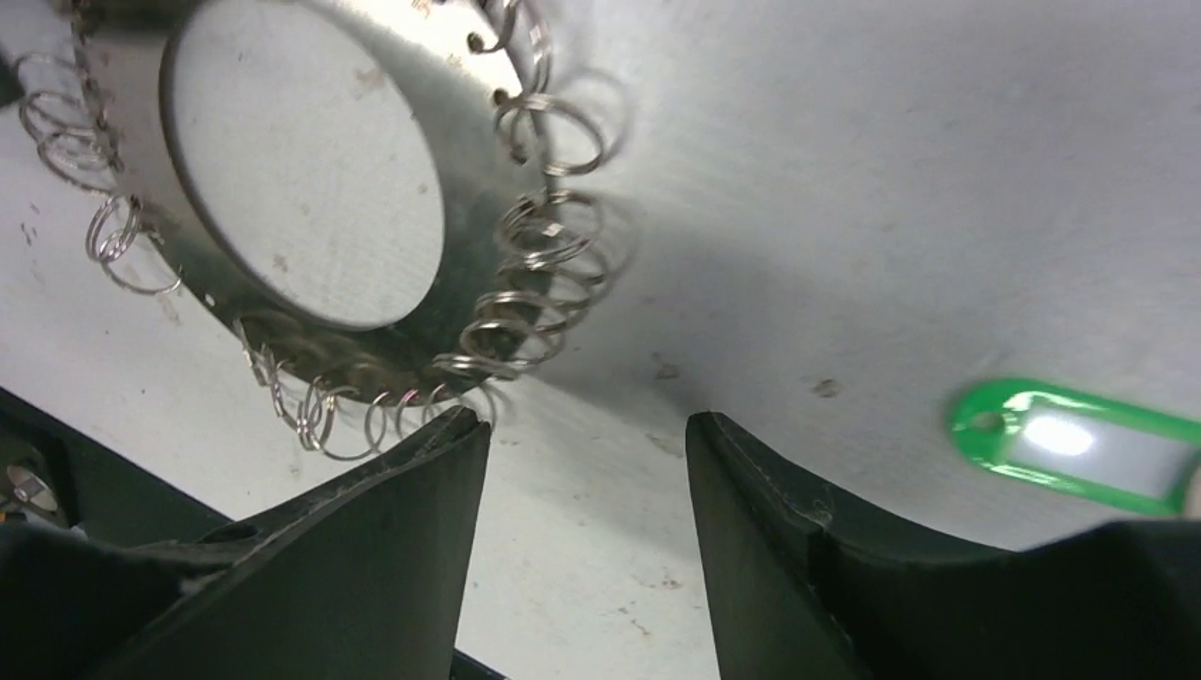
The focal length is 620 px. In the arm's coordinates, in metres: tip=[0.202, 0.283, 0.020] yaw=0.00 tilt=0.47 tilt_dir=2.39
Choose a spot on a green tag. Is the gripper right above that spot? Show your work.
Green tag: pixel (1111, 452)
Spot straight below the gripper: (601, 384)
Offset right in the image ≈ 0.108 m
Offset up in the image ≈ 0.011 m (measured in the arm's xy plane; from this camera angle, the point appears below the landing spot)
Image right, in the arm's axes = (cos(yaw), sin(yaw)) = (cos(0.00), sin(0.00)) = (1.000, 0.000)
Image up, in the arm's axes = (-sin(yaw), cos(yaw)) = (0.000, 1.000)
Move = offset right × image right + offset up × image up = 0.108 × (1.000, 0.000) + 0.011 × (0.000, 1.000) = (0.108, 0.011) m
Target = tip + move = (0.202, 0.283) + (0.108, 0.011) = (0.310, 0.294) m
Distance to move = √(0.108² + 0.011²) = 0.109 m
Lined up (within 0.02 m)? 0.109 ≥ 0.02, so no
